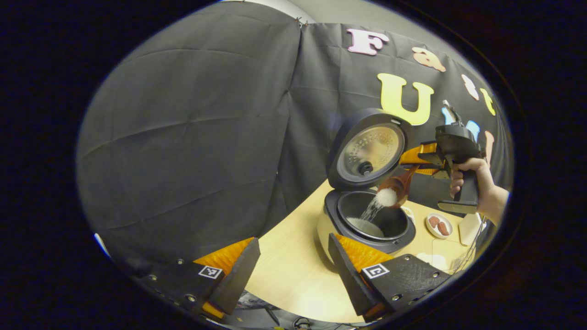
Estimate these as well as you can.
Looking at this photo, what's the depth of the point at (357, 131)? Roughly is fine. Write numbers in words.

Twenty-eight centimetres

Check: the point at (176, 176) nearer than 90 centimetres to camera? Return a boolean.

True

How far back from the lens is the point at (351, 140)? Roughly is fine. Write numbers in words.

Thirty centimetres

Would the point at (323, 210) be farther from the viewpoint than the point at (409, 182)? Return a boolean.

True

